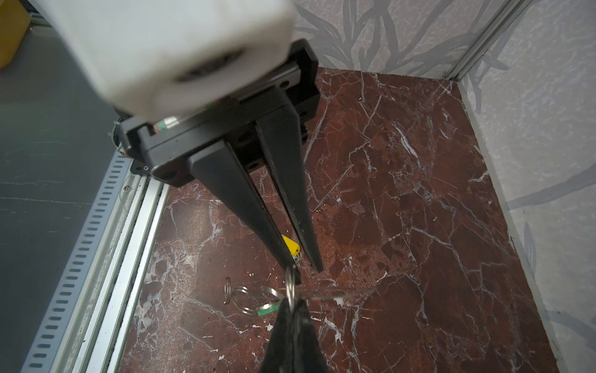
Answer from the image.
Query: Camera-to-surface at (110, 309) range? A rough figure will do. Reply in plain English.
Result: The scene depth at the surface at (110, 309) is 339 mm.
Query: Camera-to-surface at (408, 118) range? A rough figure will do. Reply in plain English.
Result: The scene depth at the surface at (408, 118) is 538 mm.
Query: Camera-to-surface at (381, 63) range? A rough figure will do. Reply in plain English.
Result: The scene depth at the surface at (381, 63) is 637 mm.
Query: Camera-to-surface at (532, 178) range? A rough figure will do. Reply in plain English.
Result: The scene depth at the surface at (532, 178) is 440 mm.
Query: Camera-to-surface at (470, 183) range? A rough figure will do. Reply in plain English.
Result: The scene depth at the surface at (470, 183) is 477 mm.
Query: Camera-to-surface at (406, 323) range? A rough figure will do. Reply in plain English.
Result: The scene depth at the surface at (406, 323) is 360 mm.
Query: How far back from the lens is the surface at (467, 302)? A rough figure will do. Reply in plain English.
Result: The distance between the lens and the surface at (467, 302) is 379 mm.
